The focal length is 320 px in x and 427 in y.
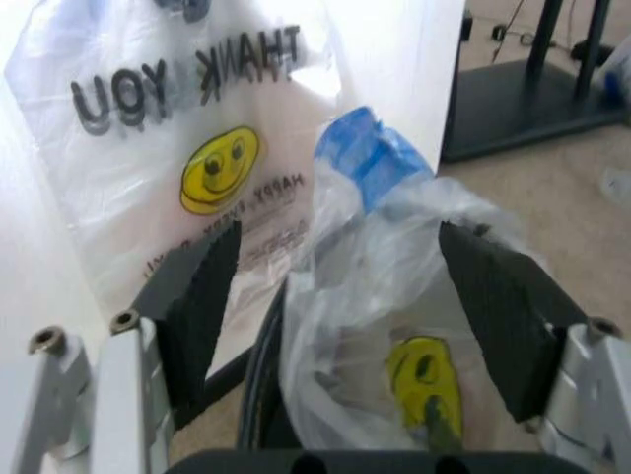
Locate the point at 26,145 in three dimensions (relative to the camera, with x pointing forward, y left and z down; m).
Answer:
(0.301, 0.274, -0.068)

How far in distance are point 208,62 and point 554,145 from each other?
115.2 cm

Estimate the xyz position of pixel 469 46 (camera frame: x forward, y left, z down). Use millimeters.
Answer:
(1662, -818, -763)

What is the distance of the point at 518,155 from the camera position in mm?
1023

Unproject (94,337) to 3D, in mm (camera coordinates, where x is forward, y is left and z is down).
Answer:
(403, 280, 92)

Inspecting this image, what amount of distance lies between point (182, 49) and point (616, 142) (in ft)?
4.320

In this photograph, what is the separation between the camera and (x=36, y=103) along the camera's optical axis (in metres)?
0.264

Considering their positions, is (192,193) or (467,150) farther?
(467,150)

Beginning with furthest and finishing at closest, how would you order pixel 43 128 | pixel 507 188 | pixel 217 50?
1. pixel 507 188
2. pixel 217 50
3. pixel 43 128

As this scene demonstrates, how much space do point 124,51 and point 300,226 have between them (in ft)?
0.905

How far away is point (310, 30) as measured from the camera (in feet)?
1.216

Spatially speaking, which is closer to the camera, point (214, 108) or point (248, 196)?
point (214, 108)

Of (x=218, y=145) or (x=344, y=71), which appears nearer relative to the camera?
(x=218, y=145)

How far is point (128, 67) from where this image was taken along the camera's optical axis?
0.292 meters

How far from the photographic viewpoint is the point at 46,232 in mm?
339

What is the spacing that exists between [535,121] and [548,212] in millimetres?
316

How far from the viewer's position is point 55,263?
1.164 feet

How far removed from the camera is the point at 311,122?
41.6 cm

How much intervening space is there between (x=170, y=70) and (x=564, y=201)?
3.306 ft

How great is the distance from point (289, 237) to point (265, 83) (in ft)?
0.572

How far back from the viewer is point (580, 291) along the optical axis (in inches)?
27.36

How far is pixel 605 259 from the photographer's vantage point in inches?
29.34

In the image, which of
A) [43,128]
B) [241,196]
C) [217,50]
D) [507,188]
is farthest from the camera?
[507,188]
